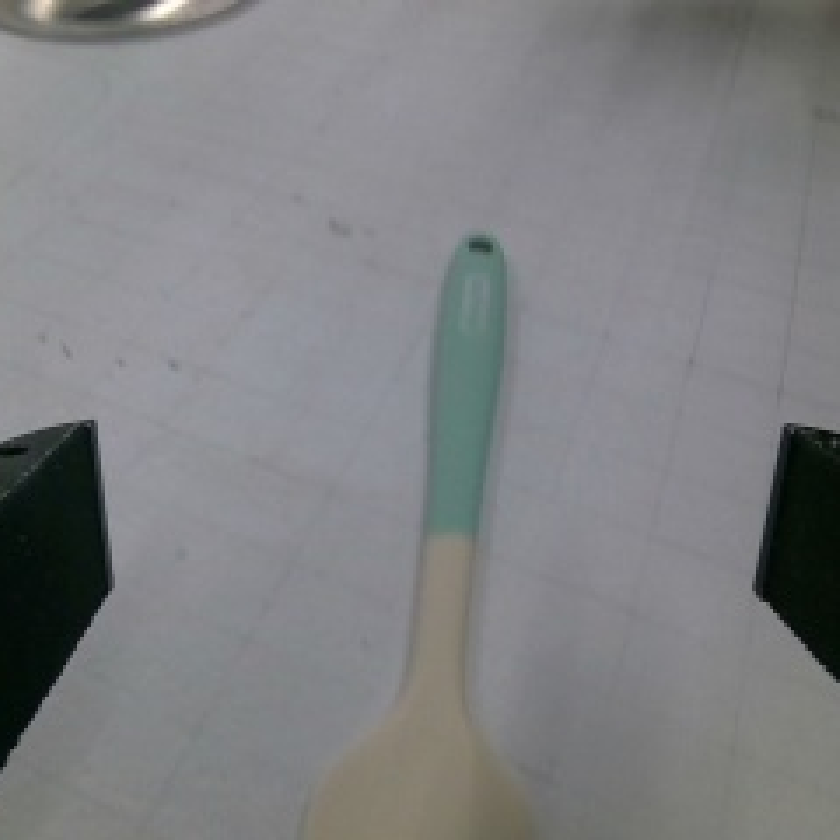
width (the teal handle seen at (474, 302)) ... 1.7 centimetres.
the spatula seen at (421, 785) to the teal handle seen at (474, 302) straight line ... 13.1 centimetres.
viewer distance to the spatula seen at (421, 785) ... 14.2 centimetres.
